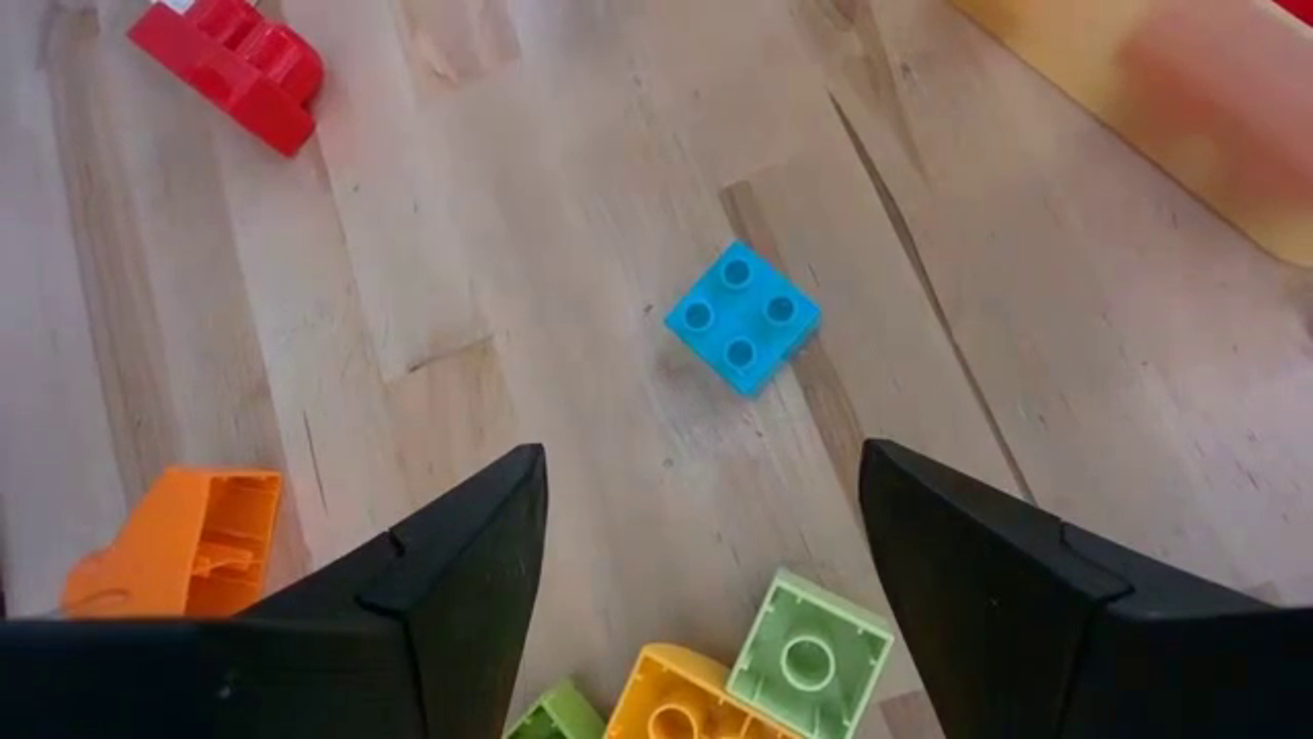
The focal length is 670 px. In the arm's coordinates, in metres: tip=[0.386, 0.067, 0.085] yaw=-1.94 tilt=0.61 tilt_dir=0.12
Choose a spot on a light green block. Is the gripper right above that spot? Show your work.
Light green block: pixel (813, 655)
Going straight down, the gripper lands at: (788, 480)
Offset right in the image ≈ 0.007 m
Offset up in the image ≈ -0.044 m
Image right, in the arm's axes = (cos(yaw), sin(yaw)) = (cos(-1.94), sin(-1.94)) = (-0.361, -0.933)
Image up, in the arm's axes = (-sin(yaw), cos(yaw)) = (0.933, -0.361)
Move = offset right * image right + offset up * image up = 0.007 * (-0.361, -0.933) + (-0.044) * (0.933, -0.361) = (-0.044, 0.009) m
New position = tip + move = (0.386, 0.067) + (-0.044, 0.009) = (0.342, 0.076) m
Length of the move = sqrt((-0.044)^2 + 0.009^2) = 0.045 m
Lined up (within 0.02 m)? 0.045 >= 0.02, so no
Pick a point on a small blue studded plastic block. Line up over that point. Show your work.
Small blue studded plastic block: pixel (745, 319)
Going straight down, the gripper lands at: (788, 480)
Offset right in the image ≈ -0.008 m
Offset up in the image ≈ 0.043 m
Image right, in the arm's axes = (cos(yaw), sin(yaw)) = (cos(-1.94), sin(-1.94)) = (-0.361, -0.933)
Image up, in the arm's axes = (-sin(yaw), cos(yaw)) = (0.933, -0.361)
Move = offset right * image right + offset up * image up = -0.008 * (-0.361, -0.933) + 0.043 * (0.933, -0.361) = (0.043, -0.008) m
New position = tip + move = (0.386, 0.067) + (0.043, -0.008) = (0.429, 0.059) m
Length of the move = sqrt(0.043^2 + (-0.008)^2) = 0.044 m
Lined up before the move (within 0.02 m)? 0.044 >= 0.02, so no
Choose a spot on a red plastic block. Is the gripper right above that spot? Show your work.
Red plastic block: pixel (234, 54)
Going straight down, the gripper lands at: (788, 480)
Offset right in the image ≈ -0.188 m
Offset up in the image ≈ 0.150 m
Image right, in the arm's axes = (cos(yaw), sin(yaw)) = (cos(-1.94), sin(-1.94)) = (-0.361, -0.933)
Image up, in the arm's axes = (-sin(yaw), cos(yaw)) = (0.933, -0.361)
Move = offset right * image right + offset up * image up = -0.188 * (-0.361, -0.933) + 0.150 * (0.933, -0.361) = (0.208, 0.121) m
New position = tip + move = (0.386, 0.067) + (0.208, 0.121) = (0.594, 0.188) m
Length of the move = sqrt(0.208^2 + 0.121^2) = 0.241 m
Lined up (within 0.02 m)? 0.241 >= 0.02, so no
